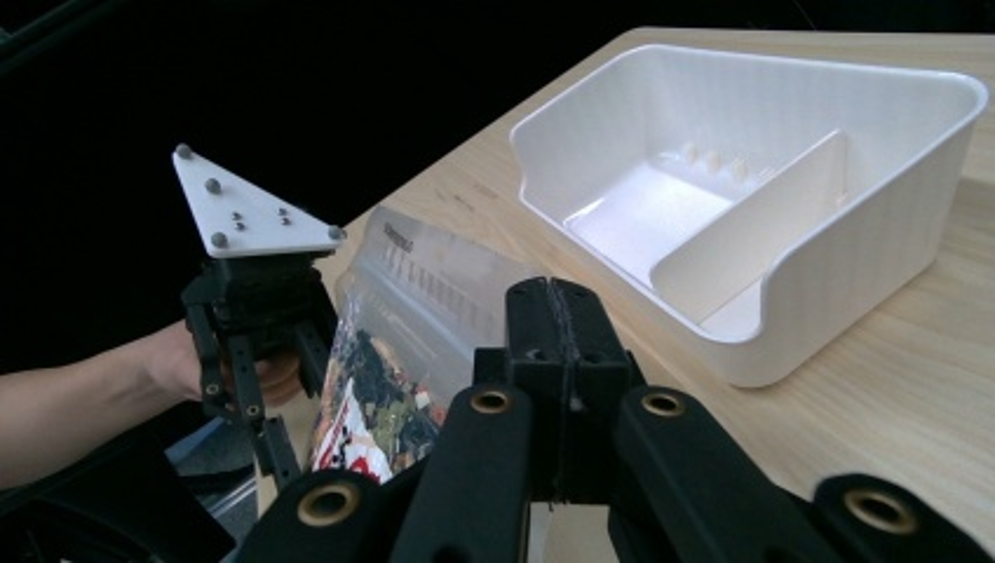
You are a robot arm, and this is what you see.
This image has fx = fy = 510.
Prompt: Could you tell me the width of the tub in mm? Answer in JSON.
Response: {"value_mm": 245}

